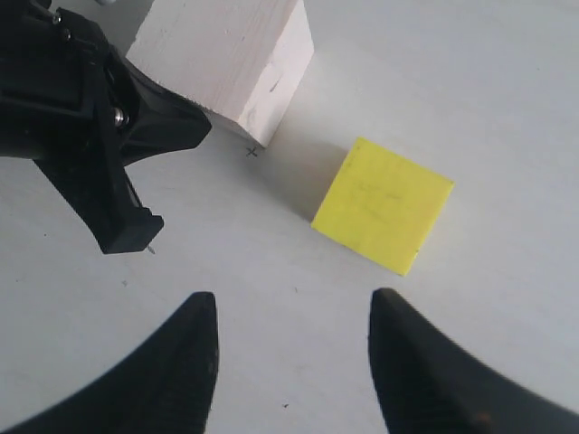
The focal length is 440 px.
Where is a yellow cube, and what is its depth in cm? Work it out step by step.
Pixel: (383, 203)
Edge pixels: (333, 180), (429, 229)
Size in pixels = sqrt((429 - 333)^2 + (229 - 180)^2) = 108 px
Real size: about 5.9 cm
Depth = focal length * real size / size in pixels = 440 * 5.9 / 108 = 24.0 cm
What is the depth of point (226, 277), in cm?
32.7
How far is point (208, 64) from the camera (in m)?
0.253
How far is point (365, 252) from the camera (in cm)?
25.2
